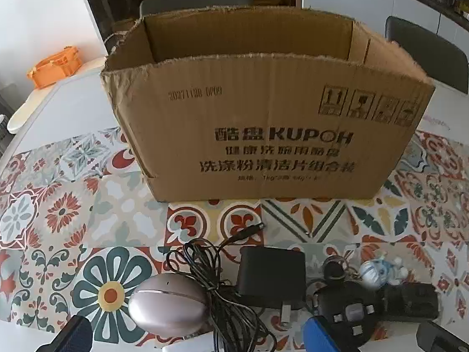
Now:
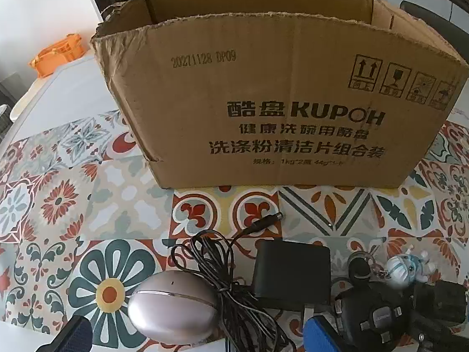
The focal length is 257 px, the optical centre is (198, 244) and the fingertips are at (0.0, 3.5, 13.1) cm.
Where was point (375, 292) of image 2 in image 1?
[349, 291]
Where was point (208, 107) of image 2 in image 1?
[199, 132]
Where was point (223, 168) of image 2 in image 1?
[211, 183]
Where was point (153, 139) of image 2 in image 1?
[152, 159]
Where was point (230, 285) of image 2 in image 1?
[217, 285]
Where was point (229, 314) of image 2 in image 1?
[217, 310]
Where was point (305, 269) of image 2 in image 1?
[284, 271]
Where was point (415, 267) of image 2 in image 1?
[386, 271]
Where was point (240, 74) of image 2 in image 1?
[226, 105]
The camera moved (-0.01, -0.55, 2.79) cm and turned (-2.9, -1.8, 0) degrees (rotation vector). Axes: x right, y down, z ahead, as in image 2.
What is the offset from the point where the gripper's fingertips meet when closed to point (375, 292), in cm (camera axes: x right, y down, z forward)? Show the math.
Same point in image 1: (349, 291)
Lens distortion: too large to triangulate
Depth ≈ 13.9 cm
Right of the camera ≈ 11.8 cm
Down from the camera ≈ 3.2 cm
From the fingertips = (right, down, depth) - fingertips = (11.8, 3.2, 13.9) - (0.0, 3.5, 13.1) = (11.8, -0.3, 0.8) cm
If I closed now, would that point be between the fingertips? no
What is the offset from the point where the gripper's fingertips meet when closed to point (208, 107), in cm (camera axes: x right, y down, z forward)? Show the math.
Same point in image 1: (199, 132)
Lens distortion: too large to triangulate
Depth ≈ 14.1 cm
Right of the camera ≈ 0.7 cm
Down from the camera ≈ -8.4 cm
From the fingertips = (right, down, depth) - fingertips = (0.7, -8.4, 14.1) - (0.0, 3.5, 13.1) = (0.7, -11.9, 1.0) cm
If I closed now, would that point be between the fingertips? no
